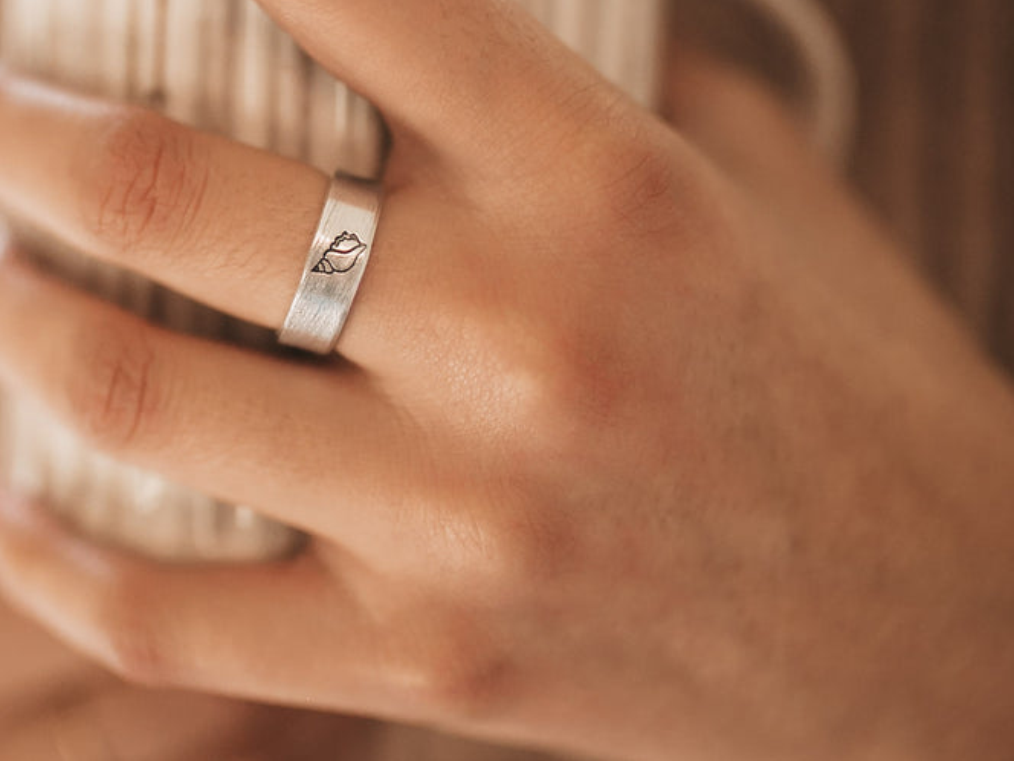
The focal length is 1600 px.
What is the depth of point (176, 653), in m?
0.207
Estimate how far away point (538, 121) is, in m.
0.178
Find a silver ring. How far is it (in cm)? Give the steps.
Position in the image: (333, 265)
Edges: (306, 347), (364, 178)
Size in pixels = sqrt((364 - 306)^2 + (347 - 178)^2) = 179 px
Actual size: about 2.0 cm
Depth = focal length * actual size / size in pixels = 1600 * 2.0 / 179 = 17.9 cm
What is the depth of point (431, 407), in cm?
18.9
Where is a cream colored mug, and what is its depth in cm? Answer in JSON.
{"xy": [269, 90], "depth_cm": 19.0}
